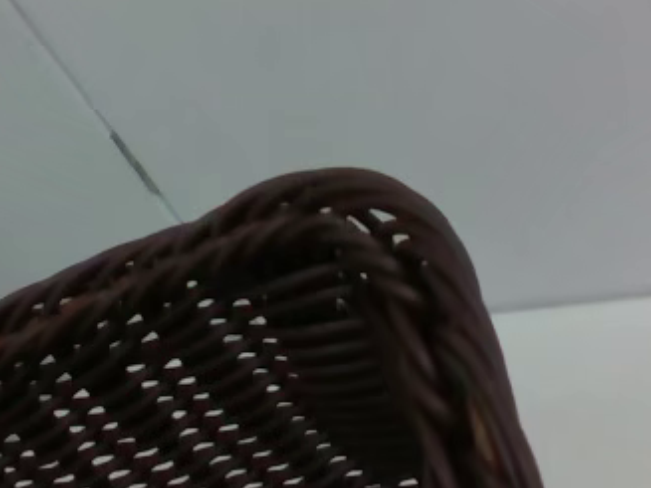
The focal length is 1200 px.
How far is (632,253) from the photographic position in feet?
1.795

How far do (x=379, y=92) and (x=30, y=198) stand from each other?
0.305 m

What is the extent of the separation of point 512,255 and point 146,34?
214 mm

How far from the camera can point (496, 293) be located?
0.609 metres

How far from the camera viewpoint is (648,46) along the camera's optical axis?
47.1 centimetres

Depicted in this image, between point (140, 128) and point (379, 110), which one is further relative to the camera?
point (140, 128)

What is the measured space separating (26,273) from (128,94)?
0.239 m

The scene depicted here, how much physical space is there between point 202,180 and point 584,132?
0.769ft

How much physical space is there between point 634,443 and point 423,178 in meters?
0.161

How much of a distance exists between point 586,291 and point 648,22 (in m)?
0.155

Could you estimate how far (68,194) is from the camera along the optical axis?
74.4 centimetres

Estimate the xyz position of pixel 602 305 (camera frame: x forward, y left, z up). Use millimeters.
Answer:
(574, -128, -28)

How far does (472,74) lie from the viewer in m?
0.522

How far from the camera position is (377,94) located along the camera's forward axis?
55.7 centimetres

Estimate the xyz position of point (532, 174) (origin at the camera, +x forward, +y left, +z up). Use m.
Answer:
(0.544, -0.091, 0.031)

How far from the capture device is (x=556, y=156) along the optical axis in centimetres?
53.0

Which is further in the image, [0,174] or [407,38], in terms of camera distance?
[0,174]

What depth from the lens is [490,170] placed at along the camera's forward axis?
1.818ft

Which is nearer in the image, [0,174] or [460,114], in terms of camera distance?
[460,114]

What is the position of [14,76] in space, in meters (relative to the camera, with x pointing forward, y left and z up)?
(0.688, 0.180, 0.097)

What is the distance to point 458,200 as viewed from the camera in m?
0.578
